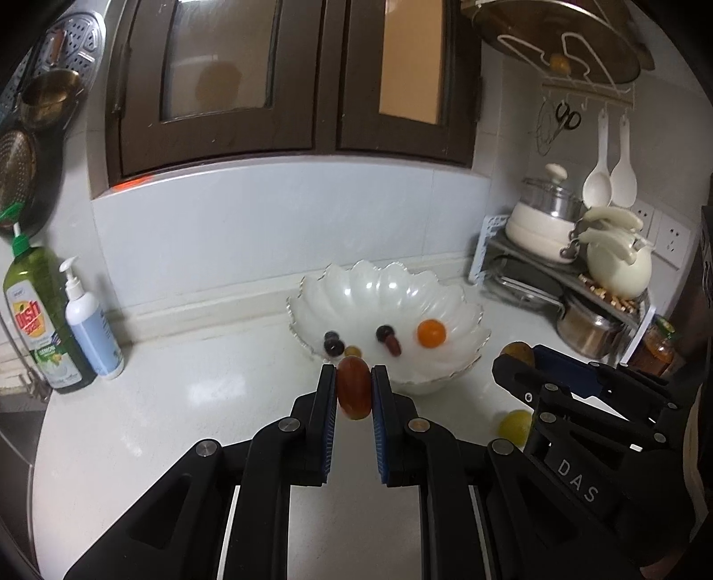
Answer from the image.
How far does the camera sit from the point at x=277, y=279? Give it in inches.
The point at x=277, y=279 appears at a camera distance of 17.7 inches.
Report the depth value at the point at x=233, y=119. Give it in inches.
The point at x=233, y=119 lies at roughly 13.2 inches from the camera.
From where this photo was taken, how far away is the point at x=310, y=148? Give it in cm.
The camera is separated from the point at x=310, y=148 by 42.1 centimeters.
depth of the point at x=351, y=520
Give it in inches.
The camera sees the point at x=351, y=520 at a depth of 7.7 inches.
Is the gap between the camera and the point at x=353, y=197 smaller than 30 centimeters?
no
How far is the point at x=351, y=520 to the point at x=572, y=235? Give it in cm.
The distance separating the point at x=351, y=520 and the point at x=572, y=235 is roughly 57.1 centimeters.
